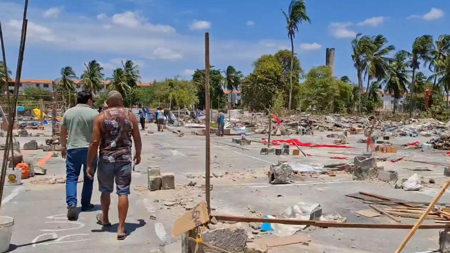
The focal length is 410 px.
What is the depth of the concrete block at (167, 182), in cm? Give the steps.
Endpoints: (168, 172), (168, 189)
Real size: about 31.5 cm
Size in pixels = 189 - 172 = 17 px
Depth = focal length * real size / size in pixels = 410 * 31.5 / 17 = 759.7 cm
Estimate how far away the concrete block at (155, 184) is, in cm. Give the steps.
Endpoints: (154, 175), (154, 190)
Real size: about 28.2 cm
Size in pixels = 190 - 175 = 15 px
Depth = focal length * real size / size in pixels = 410 * 28.2 / 15 = 770.8 cm
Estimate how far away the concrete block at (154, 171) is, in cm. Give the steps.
Endpoints: (147, 171), (160, 171)
Real size: about 25.5 cm
Size in pixels = 160 - 147 = 13 px
Depth = focal length * real size / size in pixels = 410 * 25.5 / 13 = 804.2 cm
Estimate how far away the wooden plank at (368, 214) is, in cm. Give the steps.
Endpoints: (356, 213), (380, 213)
Real size: about 36.0 cm
Size in pixels = 380 - 356 = 24 px
Depth = focal length * real size / size in pixels = 410 * 36.0 / 24 = 615.0 cm
